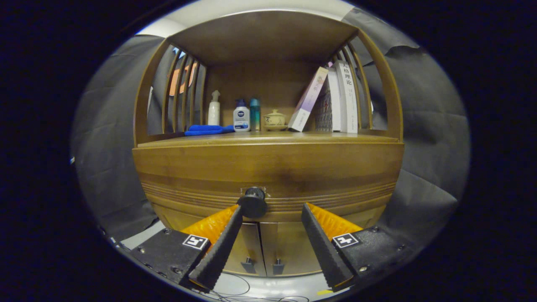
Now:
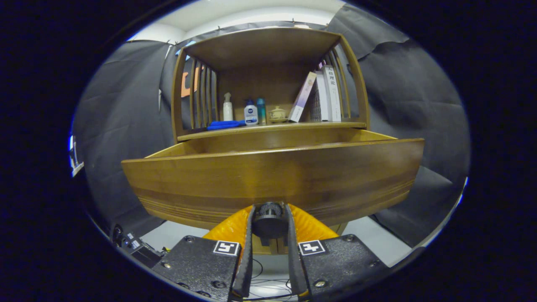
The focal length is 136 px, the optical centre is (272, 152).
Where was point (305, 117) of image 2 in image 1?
[309, 126]
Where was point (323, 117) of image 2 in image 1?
[334, 127]
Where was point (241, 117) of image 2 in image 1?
[229, 121]
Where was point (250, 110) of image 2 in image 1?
[240, 113]
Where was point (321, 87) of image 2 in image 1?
[334, 87]
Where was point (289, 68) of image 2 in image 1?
[292, 65]
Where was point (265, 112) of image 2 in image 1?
[259, 116]
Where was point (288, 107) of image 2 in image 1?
[289, 112]
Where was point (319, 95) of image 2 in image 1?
[331, 96]
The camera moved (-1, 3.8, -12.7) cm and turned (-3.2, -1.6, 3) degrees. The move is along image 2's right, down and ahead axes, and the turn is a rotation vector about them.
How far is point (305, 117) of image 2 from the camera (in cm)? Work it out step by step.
In image 1: (309, 126)
Lens distortion: too large to triangulate
Depth: about 61.3 cm
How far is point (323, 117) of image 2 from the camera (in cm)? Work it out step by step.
In image 1: (334, 127)
Lens distortion: too large to triangulate
Depth: about 45.8 cm
